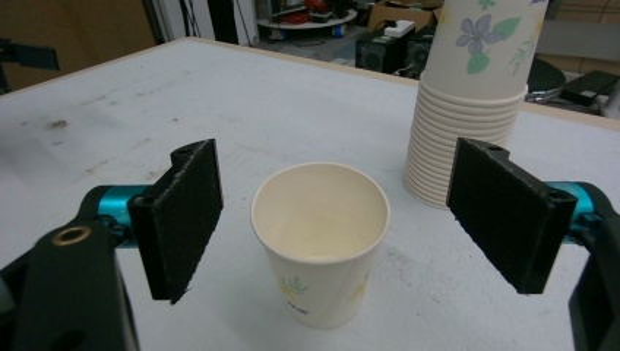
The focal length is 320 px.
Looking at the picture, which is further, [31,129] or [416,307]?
[31,129]

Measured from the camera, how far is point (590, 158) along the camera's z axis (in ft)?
1.015

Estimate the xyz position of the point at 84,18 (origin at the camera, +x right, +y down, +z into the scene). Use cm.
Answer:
(-111.1, -77.1, 155.1)

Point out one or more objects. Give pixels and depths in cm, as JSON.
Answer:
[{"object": "cup", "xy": [322, 242], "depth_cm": 21.4}]

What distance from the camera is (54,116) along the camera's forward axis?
1.439 feet

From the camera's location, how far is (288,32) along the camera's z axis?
9.734 feet

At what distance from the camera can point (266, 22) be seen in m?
2.836

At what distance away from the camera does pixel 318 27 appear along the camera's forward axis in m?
2.729

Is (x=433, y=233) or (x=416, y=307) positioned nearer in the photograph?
(x=416, y=307)

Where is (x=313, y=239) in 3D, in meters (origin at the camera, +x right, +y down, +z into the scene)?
(0.002, 0.043, 0.211)

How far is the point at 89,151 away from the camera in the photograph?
14.29 inches

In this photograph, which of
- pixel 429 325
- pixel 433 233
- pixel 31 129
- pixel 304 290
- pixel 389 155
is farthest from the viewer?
pixel 31 129

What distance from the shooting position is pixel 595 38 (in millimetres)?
1431

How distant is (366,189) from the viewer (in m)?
0.178

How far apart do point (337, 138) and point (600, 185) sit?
0.245 metres

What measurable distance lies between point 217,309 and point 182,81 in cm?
41.8

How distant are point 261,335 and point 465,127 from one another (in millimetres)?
191

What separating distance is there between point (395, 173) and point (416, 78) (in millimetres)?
1597
